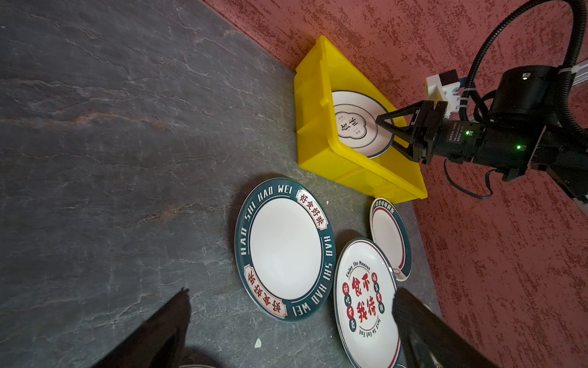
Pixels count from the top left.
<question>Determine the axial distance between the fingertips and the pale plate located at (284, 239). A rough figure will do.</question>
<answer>about 17 centimetres</answer>
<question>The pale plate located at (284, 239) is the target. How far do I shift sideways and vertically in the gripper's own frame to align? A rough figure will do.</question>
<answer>left 1 centimetre; down 12 centimetres</answer>
